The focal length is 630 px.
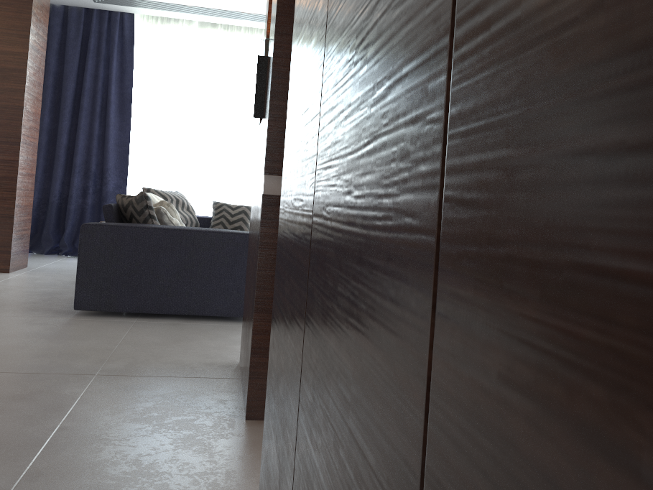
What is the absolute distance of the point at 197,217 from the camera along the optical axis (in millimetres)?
6161

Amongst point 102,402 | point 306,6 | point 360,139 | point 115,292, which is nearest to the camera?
point 360,139

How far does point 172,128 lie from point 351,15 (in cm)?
632

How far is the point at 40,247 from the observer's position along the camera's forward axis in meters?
6.48

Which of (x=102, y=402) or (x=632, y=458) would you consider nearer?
(x=632, y=458)

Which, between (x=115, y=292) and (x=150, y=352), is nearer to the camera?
(x=150, y=352)

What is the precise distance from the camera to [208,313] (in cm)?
356

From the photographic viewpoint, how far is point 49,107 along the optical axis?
21.0 ft

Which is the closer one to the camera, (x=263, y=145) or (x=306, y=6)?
(x=306, y=6)

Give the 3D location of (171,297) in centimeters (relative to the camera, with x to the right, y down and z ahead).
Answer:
(-85, 29, 352)

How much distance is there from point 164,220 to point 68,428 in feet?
6.92

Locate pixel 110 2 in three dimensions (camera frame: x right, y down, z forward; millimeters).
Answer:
(-2137, -2391, 6107)

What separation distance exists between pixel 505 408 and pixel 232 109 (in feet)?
22.1

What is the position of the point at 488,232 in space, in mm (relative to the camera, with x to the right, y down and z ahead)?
(72, -6, 284)

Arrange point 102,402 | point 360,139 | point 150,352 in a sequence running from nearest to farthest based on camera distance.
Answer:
point 360,139 → point 102,402 → point 150,352

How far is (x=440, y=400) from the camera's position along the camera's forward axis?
33 centimetres

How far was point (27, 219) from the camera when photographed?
17.2ft

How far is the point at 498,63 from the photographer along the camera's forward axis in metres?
0.28

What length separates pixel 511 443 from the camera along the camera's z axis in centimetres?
25

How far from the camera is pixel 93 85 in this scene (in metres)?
6.47

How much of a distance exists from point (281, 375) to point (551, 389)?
2.89ft

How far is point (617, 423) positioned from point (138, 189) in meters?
6.86

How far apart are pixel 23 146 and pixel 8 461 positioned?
12.9 ft
